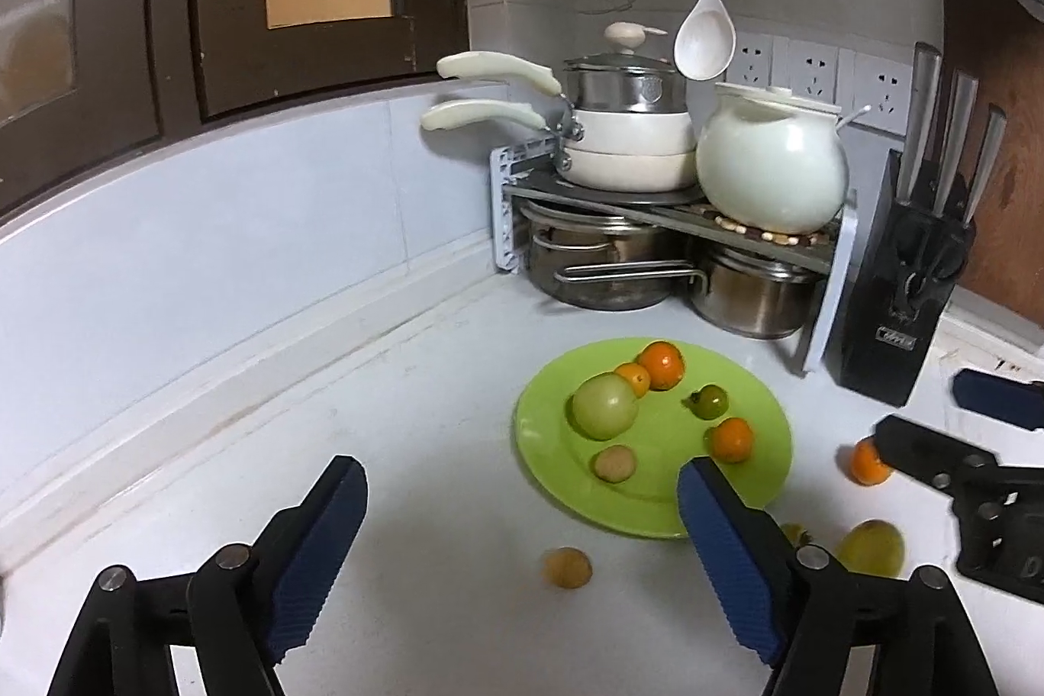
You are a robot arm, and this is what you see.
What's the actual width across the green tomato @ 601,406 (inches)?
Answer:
My estimate is 2.0 in.
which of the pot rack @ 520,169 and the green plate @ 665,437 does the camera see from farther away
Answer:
The pot rack is the more distant one.
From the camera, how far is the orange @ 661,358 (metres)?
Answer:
Maybe 0.387 m.
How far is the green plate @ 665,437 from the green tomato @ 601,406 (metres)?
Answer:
Just about 0.065 m.
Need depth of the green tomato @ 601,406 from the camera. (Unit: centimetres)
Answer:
The depth is 33.7 cm.
